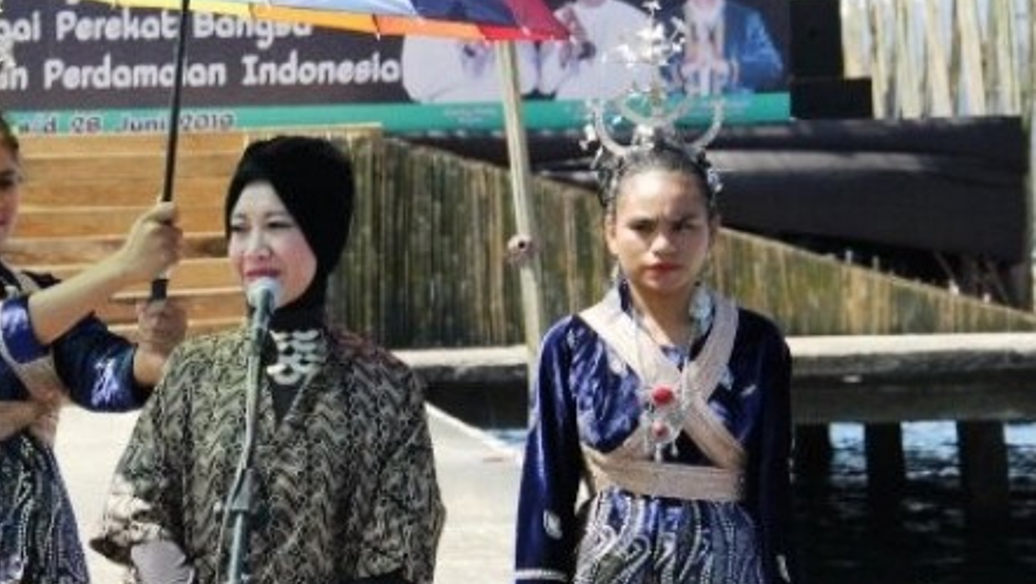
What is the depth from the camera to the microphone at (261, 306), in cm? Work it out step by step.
Opposite edges: (263, 276), (263, 336)
Physical size across the view: about 7.7 cm
Size in the image = 336 - 276 = 60 px
Focal length: about 3120 px
Depth = focal length * physical size / size in the image = 3120 * 7.7 / 60 = 400.4 cm
